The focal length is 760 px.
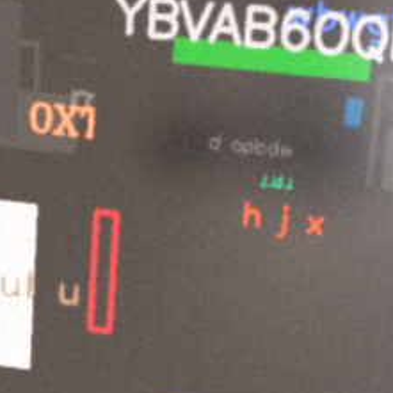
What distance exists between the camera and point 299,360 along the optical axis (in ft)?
0.630

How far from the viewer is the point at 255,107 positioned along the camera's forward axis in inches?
7.00

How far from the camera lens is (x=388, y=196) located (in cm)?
17.8

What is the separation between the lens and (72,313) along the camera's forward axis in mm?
199

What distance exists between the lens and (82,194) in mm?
190

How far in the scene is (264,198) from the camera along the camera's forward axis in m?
0.183
